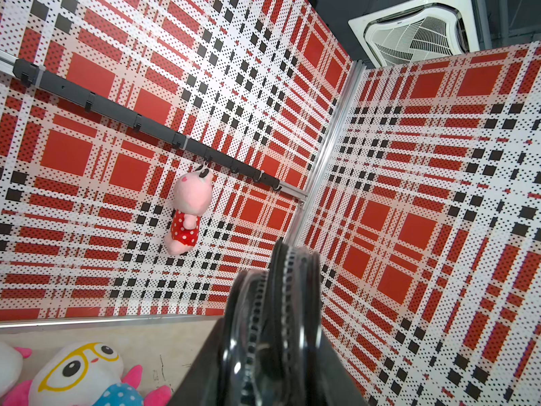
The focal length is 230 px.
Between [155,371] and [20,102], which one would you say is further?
[155,371]

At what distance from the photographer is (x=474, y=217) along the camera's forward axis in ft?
1.70

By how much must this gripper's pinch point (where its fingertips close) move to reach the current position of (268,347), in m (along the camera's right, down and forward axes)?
(0.002, -0.011, -0.031)

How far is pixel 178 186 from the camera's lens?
1.715 ft

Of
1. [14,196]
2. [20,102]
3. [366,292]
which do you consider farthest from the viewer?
[366,292]

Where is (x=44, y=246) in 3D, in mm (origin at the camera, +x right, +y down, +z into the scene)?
(-486, 88, 477)

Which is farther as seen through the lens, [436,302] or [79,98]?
[436,302]

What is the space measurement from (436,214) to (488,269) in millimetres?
141

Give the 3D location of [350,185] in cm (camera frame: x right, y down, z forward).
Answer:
(26.5, -5.3, 76.6)

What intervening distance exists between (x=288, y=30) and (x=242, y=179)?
1.360 feet

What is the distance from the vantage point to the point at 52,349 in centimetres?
43.1

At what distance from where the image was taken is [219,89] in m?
0.57

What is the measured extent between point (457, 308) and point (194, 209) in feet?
2.00

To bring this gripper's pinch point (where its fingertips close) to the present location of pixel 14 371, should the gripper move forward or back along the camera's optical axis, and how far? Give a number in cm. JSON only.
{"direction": "forward", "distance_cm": 22.6}

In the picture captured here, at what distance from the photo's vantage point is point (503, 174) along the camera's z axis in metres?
0.50

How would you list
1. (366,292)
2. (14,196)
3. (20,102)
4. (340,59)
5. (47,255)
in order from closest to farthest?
1. (20,102)
2. (14,196)
3. (47,255)
4. (366,292)
5. (340,59)

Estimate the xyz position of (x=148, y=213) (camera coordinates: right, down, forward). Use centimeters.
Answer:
(-31.4, 2.5, 57.6)

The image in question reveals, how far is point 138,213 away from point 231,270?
35.5cm

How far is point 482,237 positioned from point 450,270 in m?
0.09

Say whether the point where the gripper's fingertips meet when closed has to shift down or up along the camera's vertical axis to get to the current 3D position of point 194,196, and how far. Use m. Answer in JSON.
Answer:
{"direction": "up", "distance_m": 0.064}

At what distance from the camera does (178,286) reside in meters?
0.69

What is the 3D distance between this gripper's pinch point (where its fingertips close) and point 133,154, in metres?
0.54

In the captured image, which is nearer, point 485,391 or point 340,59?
point 485,391

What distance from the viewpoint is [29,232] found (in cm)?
45.5

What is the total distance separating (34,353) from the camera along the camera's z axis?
40.9 centimetres

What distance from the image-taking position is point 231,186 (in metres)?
0.69

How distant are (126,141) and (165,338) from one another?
45.5 cm
